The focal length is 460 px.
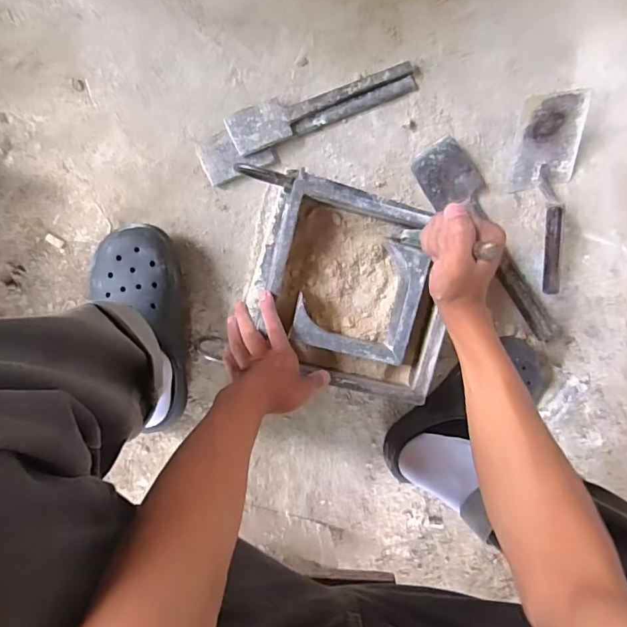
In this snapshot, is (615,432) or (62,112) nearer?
(62,112)

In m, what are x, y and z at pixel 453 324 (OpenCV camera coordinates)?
(0.131, 0.010, 0.430)

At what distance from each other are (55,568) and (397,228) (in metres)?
0.448

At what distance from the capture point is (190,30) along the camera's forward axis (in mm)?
634

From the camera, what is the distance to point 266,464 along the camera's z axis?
2.267 feet

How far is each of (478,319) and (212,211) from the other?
404mm

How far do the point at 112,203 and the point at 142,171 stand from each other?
0.198 ft

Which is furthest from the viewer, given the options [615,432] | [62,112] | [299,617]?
[615,432]

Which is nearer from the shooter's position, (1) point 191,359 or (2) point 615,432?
(1) point 191,359

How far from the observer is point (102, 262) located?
0.584 m

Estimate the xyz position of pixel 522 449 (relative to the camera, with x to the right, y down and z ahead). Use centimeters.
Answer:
(17.5, 11.4, 38.5)

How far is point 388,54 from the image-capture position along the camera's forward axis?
2.191 feet

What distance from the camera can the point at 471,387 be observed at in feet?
1.410

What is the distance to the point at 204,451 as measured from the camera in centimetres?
32.3

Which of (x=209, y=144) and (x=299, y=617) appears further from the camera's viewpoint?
(x=209, y=144)

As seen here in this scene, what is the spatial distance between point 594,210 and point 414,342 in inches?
14.82

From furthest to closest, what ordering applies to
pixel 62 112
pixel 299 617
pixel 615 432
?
pixel 615 432 > pixel 62 112 > pixel 299 617

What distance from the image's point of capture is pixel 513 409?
0.398m

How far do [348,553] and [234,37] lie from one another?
779 mm

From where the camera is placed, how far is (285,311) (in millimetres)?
582

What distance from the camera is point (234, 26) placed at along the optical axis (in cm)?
63.9

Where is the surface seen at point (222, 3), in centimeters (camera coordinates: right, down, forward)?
(-12.5, -42.8, 63.4)

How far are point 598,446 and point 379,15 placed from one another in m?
0.761
